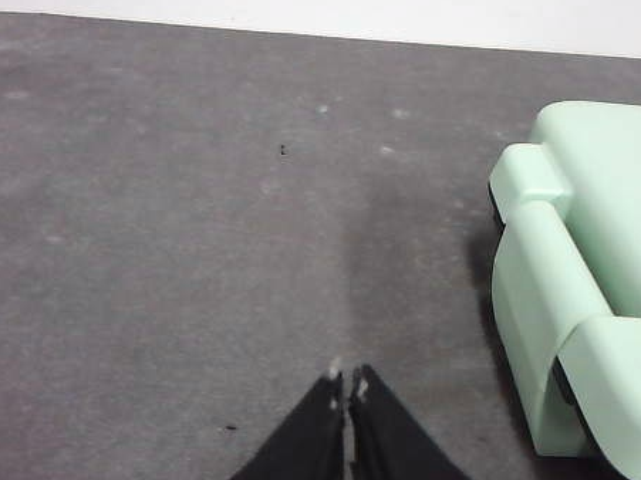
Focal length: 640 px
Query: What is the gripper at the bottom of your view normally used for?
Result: It is used for grasping and holding objects.
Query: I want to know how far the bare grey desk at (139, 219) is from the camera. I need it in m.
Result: 0.370 m
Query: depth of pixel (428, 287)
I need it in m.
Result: 0.334 m
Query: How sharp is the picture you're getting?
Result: Somewhat soft and grainy.
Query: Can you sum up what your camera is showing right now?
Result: I see a mostly empty dark grey surface with a pale green, rounded object at the right edge and my dark gripper tips at the bottom.
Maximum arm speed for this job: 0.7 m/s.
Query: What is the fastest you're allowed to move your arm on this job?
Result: 0.7 m/s.
